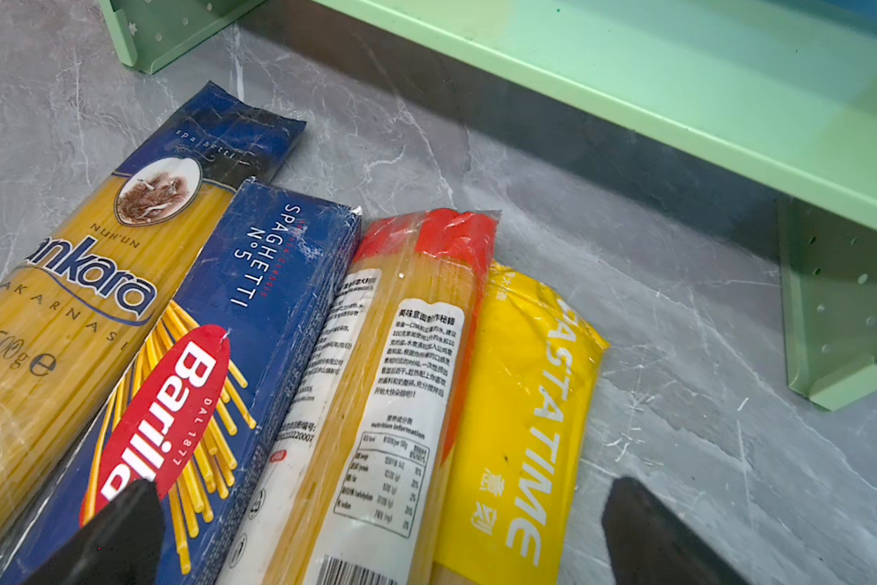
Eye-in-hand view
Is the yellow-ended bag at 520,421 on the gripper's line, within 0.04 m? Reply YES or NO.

NO

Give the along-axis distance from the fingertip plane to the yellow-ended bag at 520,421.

Around 90 mm forward.

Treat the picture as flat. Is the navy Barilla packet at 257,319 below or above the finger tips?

The navy Barilla packet at 257,319 appears above the finger tips in the picture.

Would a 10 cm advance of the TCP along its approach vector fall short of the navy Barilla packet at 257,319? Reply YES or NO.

YES

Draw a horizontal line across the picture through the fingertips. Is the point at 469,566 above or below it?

The point at 469,566 appears below the fingertips in the picture.

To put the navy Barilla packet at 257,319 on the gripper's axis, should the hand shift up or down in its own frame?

You'd move down.

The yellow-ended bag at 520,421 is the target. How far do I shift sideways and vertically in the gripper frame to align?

Move 61 mm right and 79 mm down.

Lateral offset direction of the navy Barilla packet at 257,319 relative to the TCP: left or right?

left

